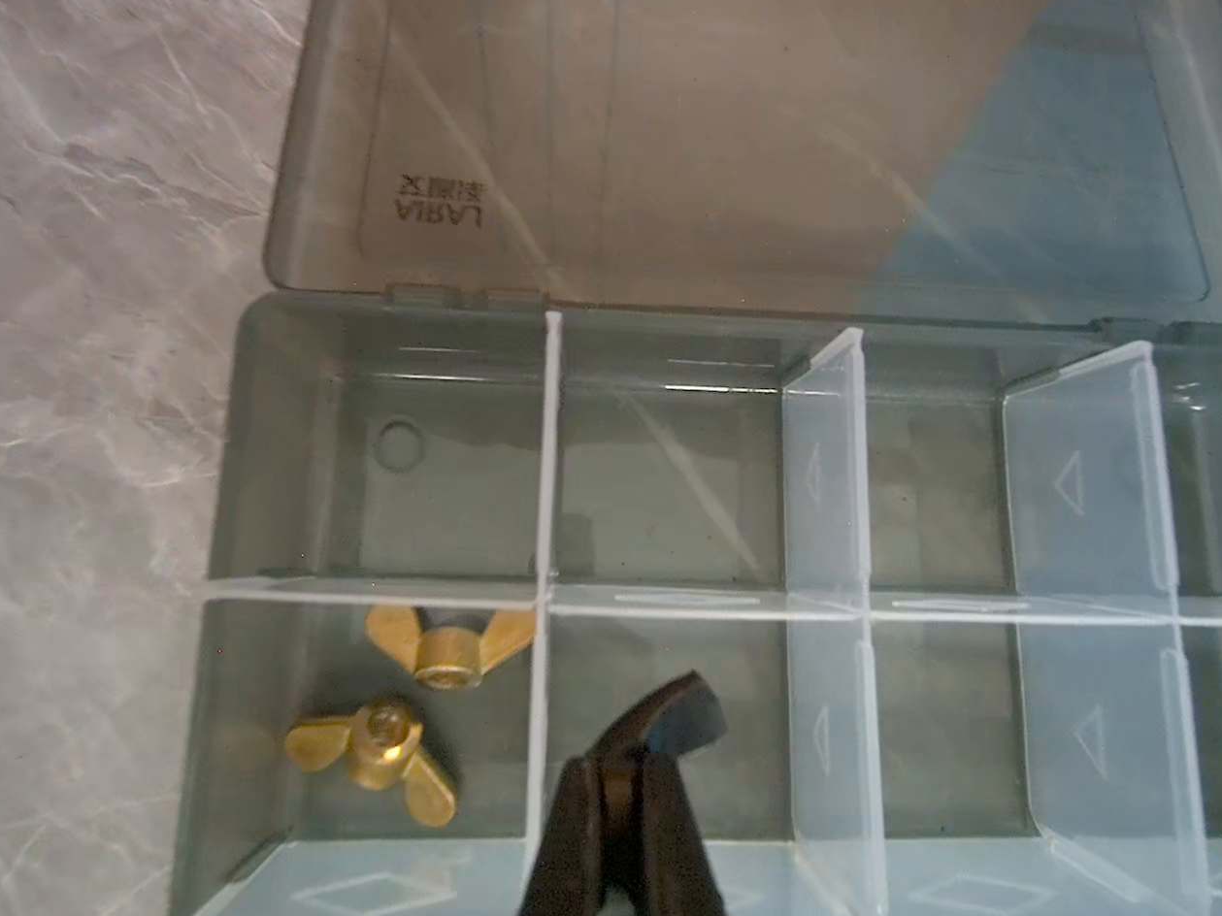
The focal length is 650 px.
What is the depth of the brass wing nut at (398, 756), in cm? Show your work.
Actual size ≈ 3.9 cm
Edge pixels: (315, 718), (450, 780)
Size in pixels = sqrt((450 - 315)^2 + (780 - 718)^2) = 149 px
Distance = focal length * actual size / size in pixels = 650 * 3.9 / 149 = 17.0 cm
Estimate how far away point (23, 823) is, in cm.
17.9
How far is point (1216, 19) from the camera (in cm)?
24.9
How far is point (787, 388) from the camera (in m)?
0.203
